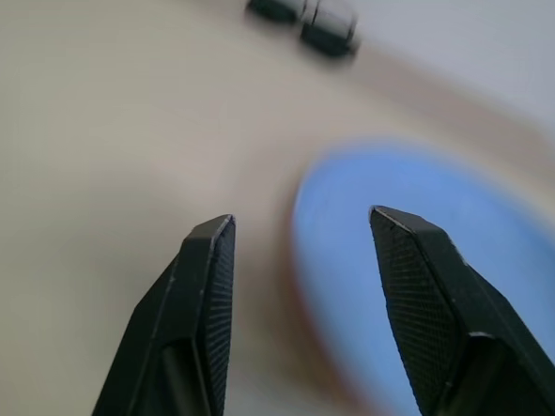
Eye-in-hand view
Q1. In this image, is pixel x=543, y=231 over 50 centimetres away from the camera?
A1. no

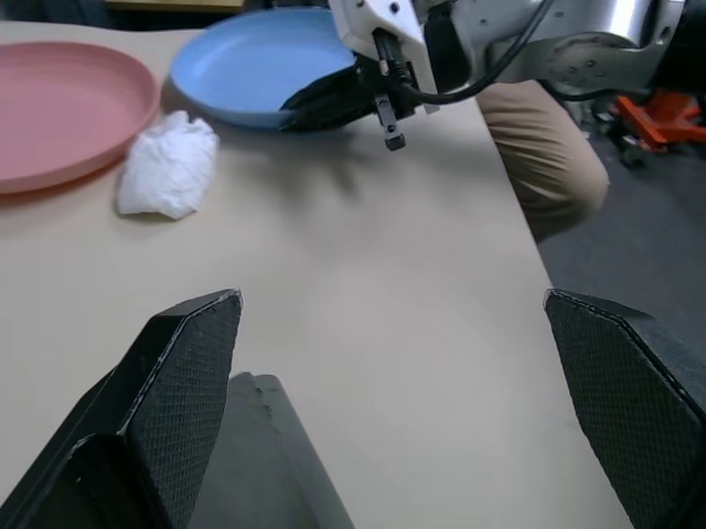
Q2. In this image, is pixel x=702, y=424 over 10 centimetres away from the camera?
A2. no

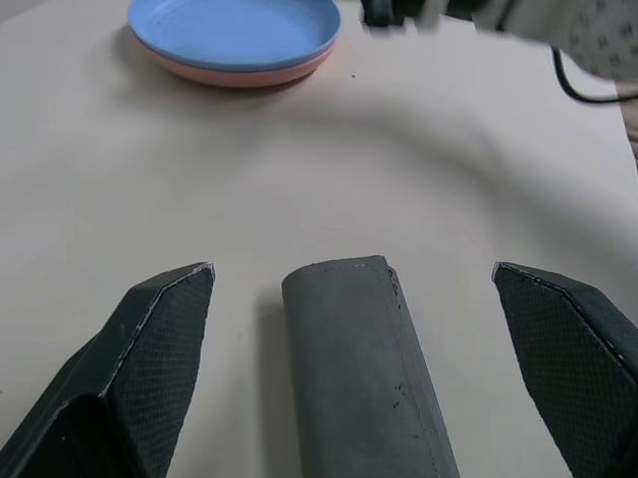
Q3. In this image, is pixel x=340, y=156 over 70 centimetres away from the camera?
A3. no

